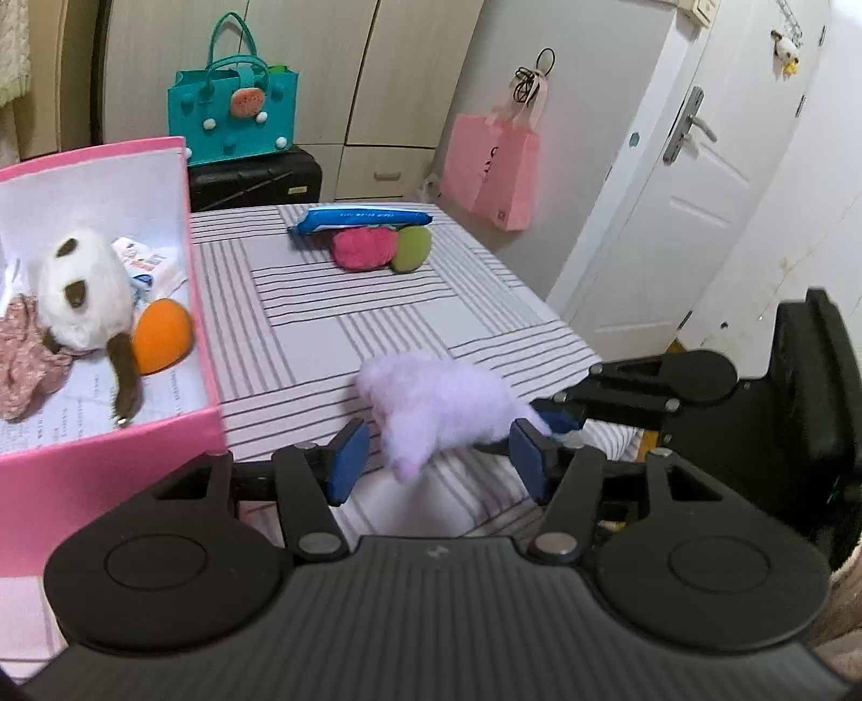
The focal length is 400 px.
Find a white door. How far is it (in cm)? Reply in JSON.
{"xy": [674, 205], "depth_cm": 95.5}
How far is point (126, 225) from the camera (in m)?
0.272
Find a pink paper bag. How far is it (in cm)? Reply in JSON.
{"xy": [496, 173], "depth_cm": 98.7}
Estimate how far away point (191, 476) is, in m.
0.079
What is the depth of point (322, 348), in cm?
28.9
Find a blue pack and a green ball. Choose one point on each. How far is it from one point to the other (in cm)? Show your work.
Blue pack: at (361, 219), depth: about 35.8 cm
Green ball: at (412, 248), depth: about 38.5 cm
Gap across the image: about 5.2 cm
Depth gap = 38.5 - 35.8 = 2.7 cm
Total distance = sqrt(gap across the image^2 + depth gap^2) = sqrt(5.2^2 + 2.7^2) = 5.9 cm
